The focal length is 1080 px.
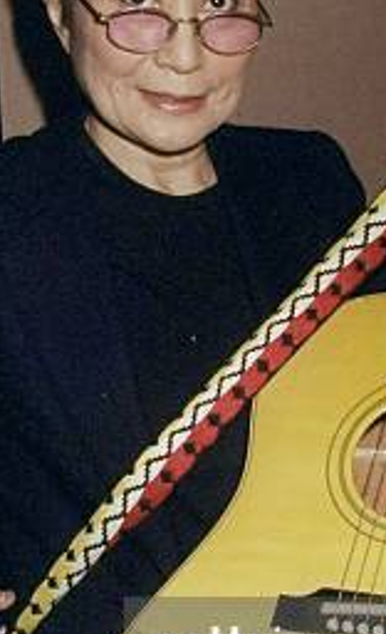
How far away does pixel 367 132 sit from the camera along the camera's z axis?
2.37 meters

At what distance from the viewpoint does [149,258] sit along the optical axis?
1.41 meters

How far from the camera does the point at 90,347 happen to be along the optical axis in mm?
1303

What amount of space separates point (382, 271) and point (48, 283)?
17.9 inches

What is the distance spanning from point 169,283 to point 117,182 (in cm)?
14

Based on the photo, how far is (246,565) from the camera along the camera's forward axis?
1.07m

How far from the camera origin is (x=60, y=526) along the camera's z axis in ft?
4.28

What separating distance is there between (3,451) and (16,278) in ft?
0.71

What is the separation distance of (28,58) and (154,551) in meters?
1.07

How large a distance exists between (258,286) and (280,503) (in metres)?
0.40

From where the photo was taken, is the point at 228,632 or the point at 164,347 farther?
the point at 164,347

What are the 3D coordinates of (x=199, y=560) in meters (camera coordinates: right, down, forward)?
(0.01, 0.25, 1.09)

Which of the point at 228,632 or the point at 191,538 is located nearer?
the point at 228,632

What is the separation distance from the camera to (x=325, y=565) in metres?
1.05

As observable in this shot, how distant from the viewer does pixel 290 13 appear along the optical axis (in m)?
2.25

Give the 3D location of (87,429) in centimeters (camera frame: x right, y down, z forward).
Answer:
(-12, 13, 129)

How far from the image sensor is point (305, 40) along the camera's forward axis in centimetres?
227

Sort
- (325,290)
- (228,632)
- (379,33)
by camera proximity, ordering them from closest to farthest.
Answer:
(228,632) < (325,290) < (379,33)

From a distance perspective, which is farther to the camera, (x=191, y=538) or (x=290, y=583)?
(x=191, y=538)

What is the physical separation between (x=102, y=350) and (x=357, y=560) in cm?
42

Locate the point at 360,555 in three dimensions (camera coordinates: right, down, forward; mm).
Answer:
(167, 239, 1056)

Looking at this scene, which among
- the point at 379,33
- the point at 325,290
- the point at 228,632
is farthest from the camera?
the point at 379,33

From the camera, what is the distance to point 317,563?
1.06m
